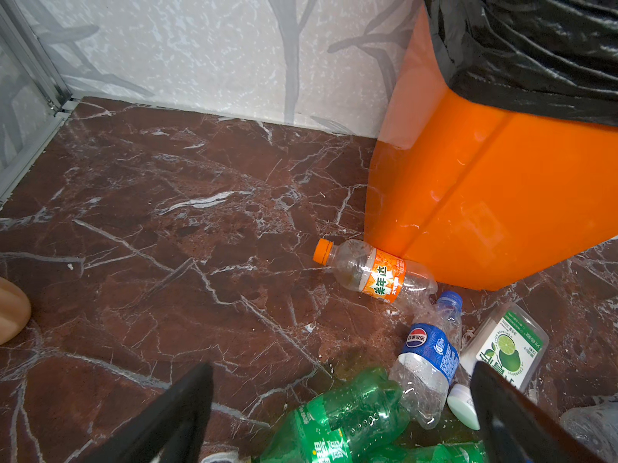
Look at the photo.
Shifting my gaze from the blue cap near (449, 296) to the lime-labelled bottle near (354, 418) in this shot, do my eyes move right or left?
left
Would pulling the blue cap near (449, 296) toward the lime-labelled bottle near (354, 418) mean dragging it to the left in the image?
yes
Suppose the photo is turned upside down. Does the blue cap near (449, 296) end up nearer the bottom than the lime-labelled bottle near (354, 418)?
yes
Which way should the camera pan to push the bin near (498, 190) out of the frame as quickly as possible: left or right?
left
